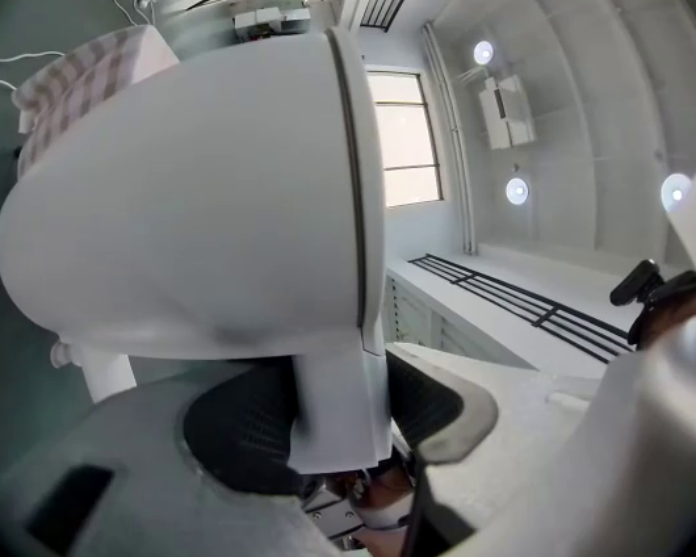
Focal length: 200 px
Measured from the camera, pixel <401, 305> is 14.0 feet away.
The z-distance from the camera to pixel <525, 210> is 10.9 feet.
The flat white handle at <339, 367> lies at a distance from pixel <525, 210> of about 17.3 feet.
The flat white handle at <339, 367> and pixel <327, 180> differ in depth, and the closer of them is pixel <327, 180>.
